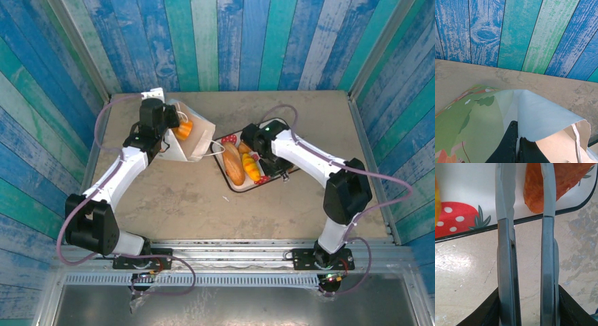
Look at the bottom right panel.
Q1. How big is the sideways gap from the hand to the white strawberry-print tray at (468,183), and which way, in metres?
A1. It's 0.071 metres left.

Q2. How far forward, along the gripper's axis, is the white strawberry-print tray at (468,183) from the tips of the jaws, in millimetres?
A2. I'd say 100 millimetres.

